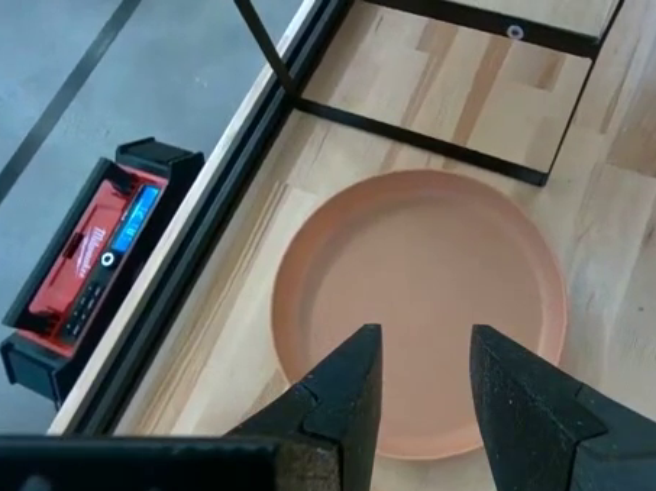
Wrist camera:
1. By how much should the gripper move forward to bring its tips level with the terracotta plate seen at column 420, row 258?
20.9 cm in the pointing direction.
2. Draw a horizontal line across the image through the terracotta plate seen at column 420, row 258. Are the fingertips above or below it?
In the image, the fingertips are below the terracotta plate seen at column 420, row 258.
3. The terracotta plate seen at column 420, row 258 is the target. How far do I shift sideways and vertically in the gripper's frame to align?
Move the gripper 1.0 cm to the right and 5.1 cm down.
